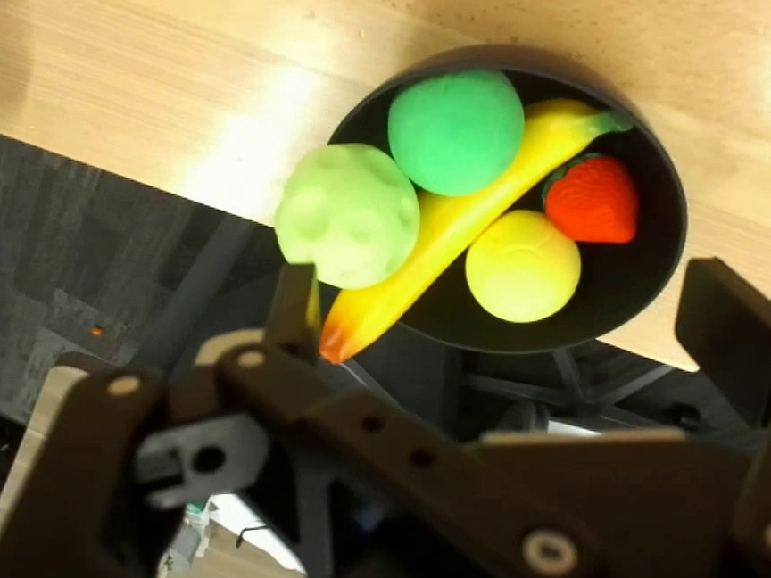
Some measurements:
Question: In which direction, right or left, would the black bowl @ (628, 270) travel across the frame if it were taken away from the middle?
Answer: Right.

Question: Would the right arm have the shorter reach to the black bowl @ (628, 270), if arms stood at the photo's left and right edges?
Answer: Yes.

Question: Looking at a transparency of this image from the side where it reads correctly, is the yellow round to the left or right?
Answer: Right.

Question: If air were blown at the yellow round from the photo's middle outward, which way would the yellow round be pushed, left or right?
Answer: Right.

Question: In top-left-origin pixel coordinates, is the y of the yellow round minus the y of the light green ball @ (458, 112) positive or negative?
Answer: Positive.

